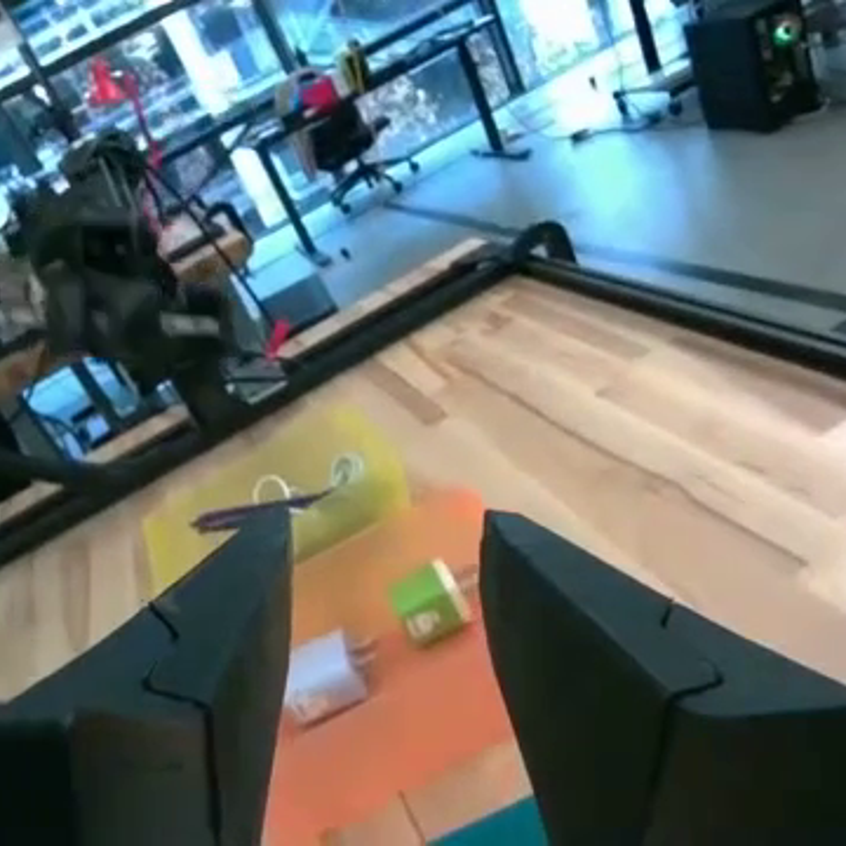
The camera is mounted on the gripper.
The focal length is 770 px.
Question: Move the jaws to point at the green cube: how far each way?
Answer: Right by 5.1 centimeters and down by 20.1 centimeters.

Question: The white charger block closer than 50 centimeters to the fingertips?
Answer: Yes.

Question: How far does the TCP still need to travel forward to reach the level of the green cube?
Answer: Approximately 28.0 centimeters.

